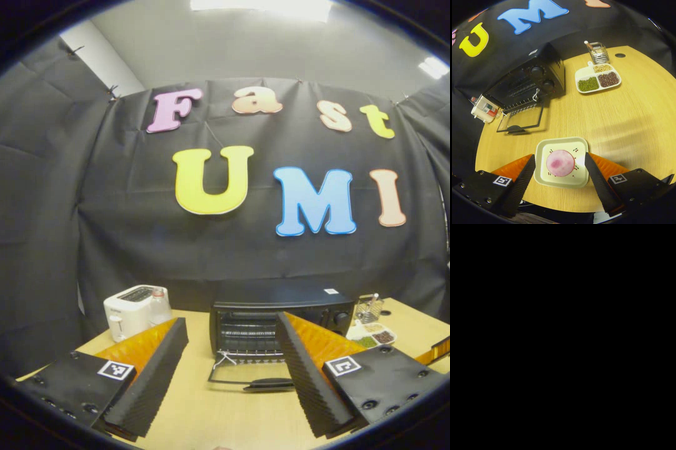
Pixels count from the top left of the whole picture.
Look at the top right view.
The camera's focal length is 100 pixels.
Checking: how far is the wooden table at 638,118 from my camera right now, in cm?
About 19.4 centimeters.
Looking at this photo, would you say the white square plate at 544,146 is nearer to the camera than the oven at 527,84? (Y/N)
Y.
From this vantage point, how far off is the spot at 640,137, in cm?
About 16.9 centimeters.
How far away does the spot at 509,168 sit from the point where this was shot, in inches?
About 3.4 inches.
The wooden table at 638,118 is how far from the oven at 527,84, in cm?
About 44.9 centimeters.
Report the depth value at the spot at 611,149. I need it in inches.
About 7.5 inches.
